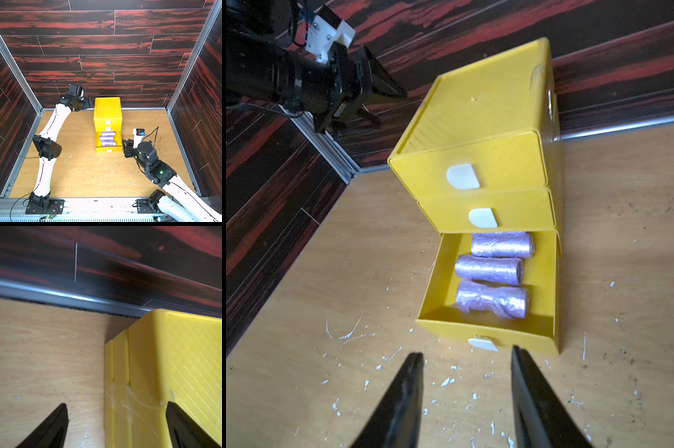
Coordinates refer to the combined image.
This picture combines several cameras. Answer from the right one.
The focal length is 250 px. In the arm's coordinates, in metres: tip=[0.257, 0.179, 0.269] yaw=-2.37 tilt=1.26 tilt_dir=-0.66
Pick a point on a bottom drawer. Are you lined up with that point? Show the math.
Bottom drawer: at (485, 329)
Where the gripper would land if lowered vertically: (556, 442)
Gap right in the picture: about -0.050 m
Gap up in the picture: about 0.095 m
Picture right, in the arm's axes = (cos(yaw), sin(yaw)) = (cos(-2.37), sin(-2.37)) = (-0.717, -0.697)
Picture up, in the arm's axes = (-sin(yaw), cos(yaw)) = (0.697, -0.717)
Move = gap right * picture right + gap up * picture up = -0.050 * (-0.717, -0.697) + 0.095 * (0.697, -0.717) = (0.102, -0.033) m
Target = tip + move = (0.257, 0.179) + (0.102, -0.033) = (0.359, 0.146) m
Length of the move = sqrt(0.102^2 + (-0.033)^2) = 0.107 m
Lined up (within 0.02 m)? 0.107 >= 0.02, so no
